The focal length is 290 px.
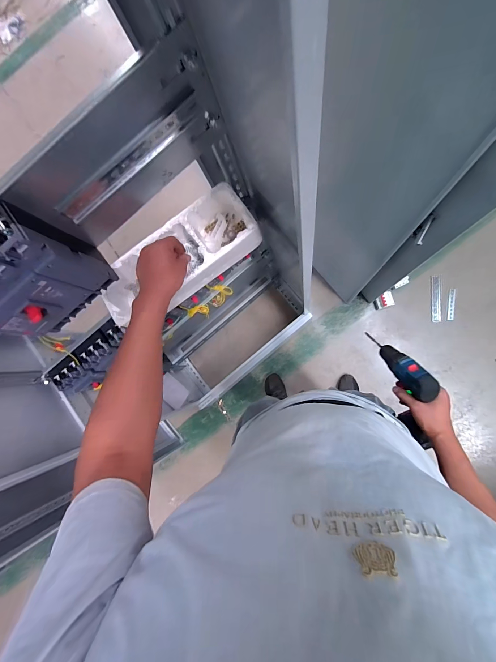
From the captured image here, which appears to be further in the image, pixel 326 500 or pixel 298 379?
pixel 298 379

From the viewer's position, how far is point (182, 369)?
147.3cm

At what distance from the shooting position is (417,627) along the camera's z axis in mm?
158

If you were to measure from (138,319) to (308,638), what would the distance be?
1.294 ft

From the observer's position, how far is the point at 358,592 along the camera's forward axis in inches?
6.90

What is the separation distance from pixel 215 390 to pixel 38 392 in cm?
75.9

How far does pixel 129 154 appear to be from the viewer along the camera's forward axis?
1.309 ft

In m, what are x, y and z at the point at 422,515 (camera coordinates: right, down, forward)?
(0.141, 0.149, 0.226)

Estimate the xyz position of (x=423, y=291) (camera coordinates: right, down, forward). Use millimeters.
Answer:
(860, -193, 1362)

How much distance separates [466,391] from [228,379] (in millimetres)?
1133

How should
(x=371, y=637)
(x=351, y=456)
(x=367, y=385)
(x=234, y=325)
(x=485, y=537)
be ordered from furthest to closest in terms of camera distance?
(x=234, y=325) → (x=367, y=385) → (x=351, y=456) → (x=485, y=537) → (x=371, y=637)

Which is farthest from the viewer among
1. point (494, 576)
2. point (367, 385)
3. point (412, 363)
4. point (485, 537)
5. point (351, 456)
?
point (367, 385)

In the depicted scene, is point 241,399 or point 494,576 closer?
point 494,576

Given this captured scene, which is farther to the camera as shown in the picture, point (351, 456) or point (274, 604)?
point (351, 456)

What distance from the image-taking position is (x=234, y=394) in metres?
1.53

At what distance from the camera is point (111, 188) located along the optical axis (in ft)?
1.38

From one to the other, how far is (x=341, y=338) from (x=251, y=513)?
1.28 metres

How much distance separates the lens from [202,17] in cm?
31.9

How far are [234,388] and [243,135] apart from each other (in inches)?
48.45

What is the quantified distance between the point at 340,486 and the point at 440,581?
0.311 feet

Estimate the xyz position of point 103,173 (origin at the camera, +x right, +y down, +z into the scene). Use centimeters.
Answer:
(-19.1, -21.0, 39.6)

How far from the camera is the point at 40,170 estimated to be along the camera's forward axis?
0.35 meters

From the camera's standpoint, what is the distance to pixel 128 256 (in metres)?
0.59
